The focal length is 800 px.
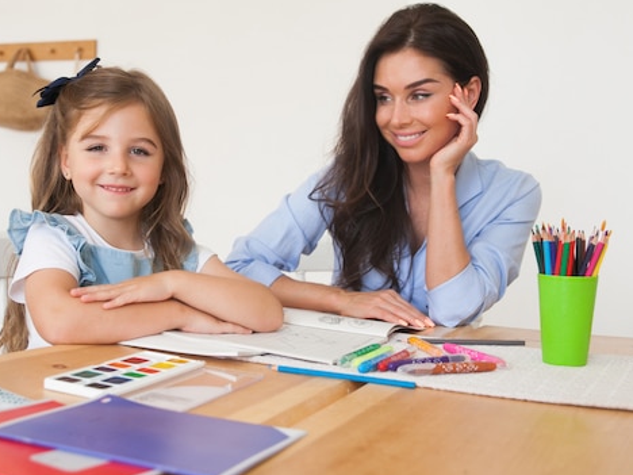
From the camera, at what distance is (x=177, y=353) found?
97 centimetres

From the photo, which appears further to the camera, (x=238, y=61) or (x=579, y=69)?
(x=238, y=61)

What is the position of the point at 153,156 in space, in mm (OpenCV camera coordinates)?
(-285, -142, 1396)

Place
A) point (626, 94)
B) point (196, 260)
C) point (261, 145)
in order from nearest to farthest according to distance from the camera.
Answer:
point (196, 260) < point (626, 94) < point (261, 145)

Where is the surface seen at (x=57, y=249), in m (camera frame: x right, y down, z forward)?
(-0.39, 0.02, 1.19)

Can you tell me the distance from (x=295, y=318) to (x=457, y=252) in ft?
1.08

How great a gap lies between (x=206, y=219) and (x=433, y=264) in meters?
2.40

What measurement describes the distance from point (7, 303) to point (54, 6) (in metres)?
3.11

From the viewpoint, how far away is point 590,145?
100 inches

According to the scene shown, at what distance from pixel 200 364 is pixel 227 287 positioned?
0.98ft

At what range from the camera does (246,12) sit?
3.52m

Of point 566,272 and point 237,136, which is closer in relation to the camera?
point 566,272

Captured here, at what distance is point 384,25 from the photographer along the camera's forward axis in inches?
64.1

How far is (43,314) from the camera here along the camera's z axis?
1.04 m

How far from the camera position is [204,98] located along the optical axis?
3.66 metres

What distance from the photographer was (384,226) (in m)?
1.63

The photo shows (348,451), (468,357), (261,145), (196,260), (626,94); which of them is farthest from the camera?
(261,145)

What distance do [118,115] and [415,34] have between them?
61cm

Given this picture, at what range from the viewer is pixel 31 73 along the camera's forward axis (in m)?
4.04

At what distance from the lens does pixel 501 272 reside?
1.50 meters

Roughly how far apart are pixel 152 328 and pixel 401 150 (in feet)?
2.38

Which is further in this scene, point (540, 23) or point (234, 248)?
point (540, 23)

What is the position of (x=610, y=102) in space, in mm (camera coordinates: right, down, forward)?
(914, -421, 2519)
